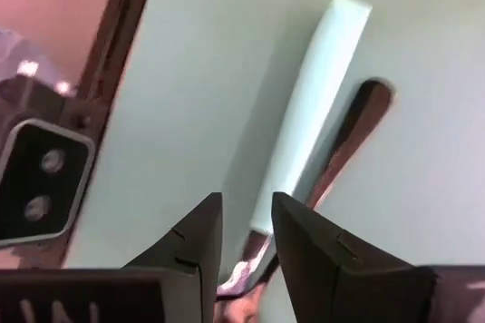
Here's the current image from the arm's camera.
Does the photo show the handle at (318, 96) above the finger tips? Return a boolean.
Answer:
True.
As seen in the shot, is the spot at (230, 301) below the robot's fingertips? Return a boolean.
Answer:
True.
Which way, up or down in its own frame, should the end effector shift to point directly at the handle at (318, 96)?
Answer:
Up.
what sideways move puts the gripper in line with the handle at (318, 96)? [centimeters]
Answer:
Right 2.9cm.
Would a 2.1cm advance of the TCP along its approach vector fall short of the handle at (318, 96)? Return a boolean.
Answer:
True
